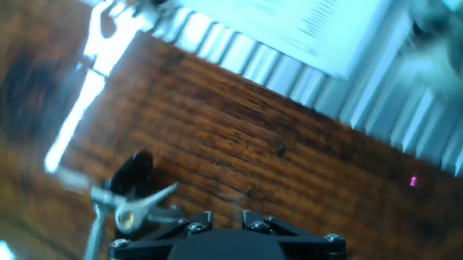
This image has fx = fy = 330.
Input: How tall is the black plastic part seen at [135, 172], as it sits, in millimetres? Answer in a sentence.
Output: In this pose, the height of the black plastic part seen at [135, 172] is 131 mm.
